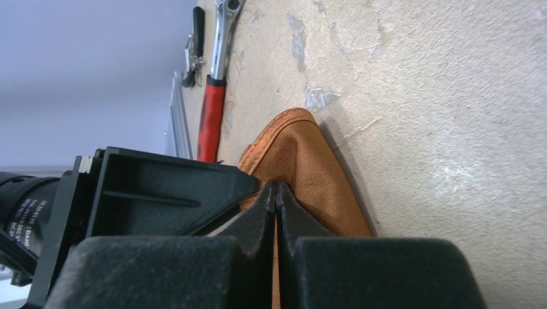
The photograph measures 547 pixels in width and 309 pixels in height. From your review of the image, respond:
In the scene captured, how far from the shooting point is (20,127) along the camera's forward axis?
0.503 metres

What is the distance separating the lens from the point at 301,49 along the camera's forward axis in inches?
6.04

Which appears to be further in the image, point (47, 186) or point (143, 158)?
point (47, 186)

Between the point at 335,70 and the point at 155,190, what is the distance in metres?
0.111

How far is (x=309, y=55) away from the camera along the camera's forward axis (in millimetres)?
147

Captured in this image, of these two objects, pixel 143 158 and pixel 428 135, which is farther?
pixel 143 158

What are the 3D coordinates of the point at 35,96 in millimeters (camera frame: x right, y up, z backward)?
(-411, 107, -468)

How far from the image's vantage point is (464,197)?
0.257 feet

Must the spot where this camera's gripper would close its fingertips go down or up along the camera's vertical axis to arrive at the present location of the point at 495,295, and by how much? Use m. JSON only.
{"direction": "down", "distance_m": 0.020}

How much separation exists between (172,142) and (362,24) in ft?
1.580

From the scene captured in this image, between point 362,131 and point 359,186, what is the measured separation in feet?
0.073

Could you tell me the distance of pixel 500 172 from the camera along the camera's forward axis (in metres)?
0.071

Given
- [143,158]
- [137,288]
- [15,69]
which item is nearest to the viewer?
[137,288]

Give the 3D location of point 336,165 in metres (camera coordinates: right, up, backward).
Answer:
(0.025, -0.003, -0.120)

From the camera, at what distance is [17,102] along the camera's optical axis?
466mm

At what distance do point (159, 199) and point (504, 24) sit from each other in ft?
0.502

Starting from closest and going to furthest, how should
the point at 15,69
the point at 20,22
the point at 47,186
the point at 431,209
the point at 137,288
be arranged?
the point at 137,288
the point at 431,209
the point at 47,186
the point at 20,22
the point at 15,69

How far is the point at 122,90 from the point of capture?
51.0 centimetres

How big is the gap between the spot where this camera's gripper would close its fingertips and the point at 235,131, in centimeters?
11.1

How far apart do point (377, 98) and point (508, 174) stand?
50mm

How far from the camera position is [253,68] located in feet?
0.696

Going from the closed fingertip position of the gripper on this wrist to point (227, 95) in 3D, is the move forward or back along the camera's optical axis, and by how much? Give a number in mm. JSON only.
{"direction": "forward", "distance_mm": 117}

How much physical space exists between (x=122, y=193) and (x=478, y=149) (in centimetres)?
15.4

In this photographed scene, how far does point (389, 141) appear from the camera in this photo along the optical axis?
0.332 feet

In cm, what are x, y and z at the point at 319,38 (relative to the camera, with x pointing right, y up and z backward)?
(2.0, 6.0, -13.9)

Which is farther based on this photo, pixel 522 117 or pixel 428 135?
pixel 428 135

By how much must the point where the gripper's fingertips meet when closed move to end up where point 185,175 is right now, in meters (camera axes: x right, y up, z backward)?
(-0.049, 0.006, -0.002)
